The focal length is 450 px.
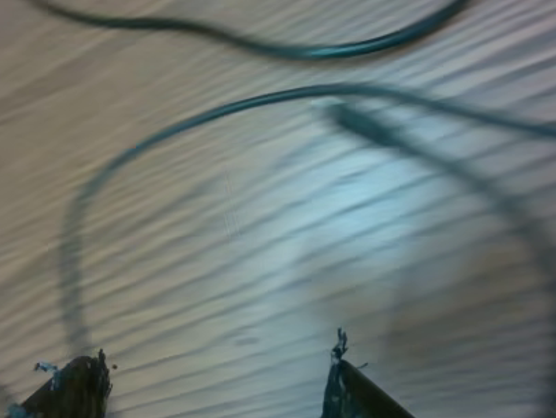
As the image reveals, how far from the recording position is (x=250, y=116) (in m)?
0.200

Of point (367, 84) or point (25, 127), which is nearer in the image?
point (367, 84)

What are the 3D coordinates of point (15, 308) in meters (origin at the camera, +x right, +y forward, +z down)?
(-0.152, 0.240, 0.058)

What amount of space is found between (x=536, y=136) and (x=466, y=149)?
22mm

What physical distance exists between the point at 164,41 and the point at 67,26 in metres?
0.064

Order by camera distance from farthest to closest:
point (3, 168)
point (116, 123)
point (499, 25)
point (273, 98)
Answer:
1. point (3, 168)
2. point (116, 123)
3. point (273, 98)
4. point (499, 25)

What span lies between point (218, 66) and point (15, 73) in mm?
131

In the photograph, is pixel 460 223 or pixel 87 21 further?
pixel 87 21

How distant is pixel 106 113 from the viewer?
0.733 feet

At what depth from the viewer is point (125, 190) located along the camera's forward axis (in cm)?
21.9

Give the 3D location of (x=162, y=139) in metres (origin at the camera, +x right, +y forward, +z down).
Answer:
(-0.056, 0.213, -0.034)

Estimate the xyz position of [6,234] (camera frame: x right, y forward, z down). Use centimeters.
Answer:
(-16.0, 24.3, 1.5)

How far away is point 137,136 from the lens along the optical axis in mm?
217

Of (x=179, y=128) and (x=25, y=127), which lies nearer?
(x=179, y=128)

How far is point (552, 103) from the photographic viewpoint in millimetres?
169

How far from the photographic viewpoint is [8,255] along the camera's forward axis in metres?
0.242

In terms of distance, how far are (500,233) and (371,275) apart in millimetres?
48

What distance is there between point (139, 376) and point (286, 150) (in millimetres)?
132

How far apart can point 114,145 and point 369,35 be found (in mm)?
131

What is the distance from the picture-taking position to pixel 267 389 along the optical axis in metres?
0.196

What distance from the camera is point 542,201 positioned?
0.553 feet

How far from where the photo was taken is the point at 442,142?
0.584 feet

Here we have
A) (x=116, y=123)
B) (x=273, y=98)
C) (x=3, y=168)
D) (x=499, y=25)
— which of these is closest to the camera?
(x=499, y=25)
